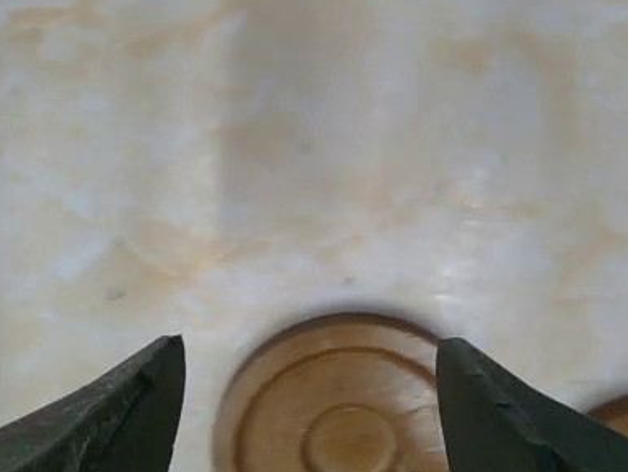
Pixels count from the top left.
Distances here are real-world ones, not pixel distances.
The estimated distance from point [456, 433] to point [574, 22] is 15.7 centimetres.
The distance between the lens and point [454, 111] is 22.5 centimetres.
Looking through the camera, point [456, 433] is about 12.4 centimetres away.
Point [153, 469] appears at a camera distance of 12.0 centimetres.
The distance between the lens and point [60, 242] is 23.5 centimetres.
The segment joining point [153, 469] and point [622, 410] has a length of 20.0 centimetres.
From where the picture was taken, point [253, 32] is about 21.7 centimetres away.
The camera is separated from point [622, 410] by 24.8 centimetres.
